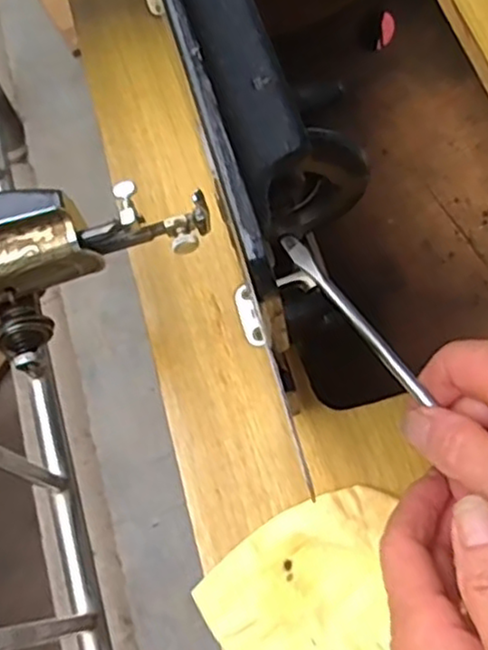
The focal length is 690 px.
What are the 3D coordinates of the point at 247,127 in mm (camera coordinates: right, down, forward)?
(1, -65, 221)

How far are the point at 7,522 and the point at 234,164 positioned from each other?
0.870 metres

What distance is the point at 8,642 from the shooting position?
0.554 meters

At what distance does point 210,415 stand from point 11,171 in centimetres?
79.8

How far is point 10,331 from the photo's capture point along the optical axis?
0.321 metres

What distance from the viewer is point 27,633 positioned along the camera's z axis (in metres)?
0.601

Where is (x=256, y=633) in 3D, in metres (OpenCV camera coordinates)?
(0.007, 0.136, 0.323)

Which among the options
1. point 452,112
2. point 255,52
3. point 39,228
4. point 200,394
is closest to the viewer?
point 255,52

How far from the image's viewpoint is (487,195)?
0.575 meters

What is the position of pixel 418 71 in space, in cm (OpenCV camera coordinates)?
(16.8, -24.4, 63.1)

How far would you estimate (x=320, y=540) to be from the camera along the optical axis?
330mm

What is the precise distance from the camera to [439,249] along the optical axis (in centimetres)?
59.1

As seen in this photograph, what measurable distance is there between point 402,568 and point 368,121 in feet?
1.612

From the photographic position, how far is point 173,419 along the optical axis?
0.363 m

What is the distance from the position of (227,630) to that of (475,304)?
1.153 feet

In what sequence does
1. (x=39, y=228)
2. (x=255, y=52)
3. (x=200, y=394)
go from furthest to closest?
(x=200, y=394) → (x=39, y=228) → (x=255, y=52)

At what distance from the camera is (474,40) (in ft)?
1.457

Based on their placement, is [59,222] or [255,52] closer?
[255,52]

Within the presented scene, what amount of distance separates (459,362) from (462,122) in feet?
1.300

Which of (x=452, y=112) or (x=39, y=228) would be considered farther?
(x=452, y=112)

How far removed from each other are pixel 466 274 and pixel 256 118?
40.2 cm

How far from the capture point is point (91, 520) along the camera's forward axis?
0.971m
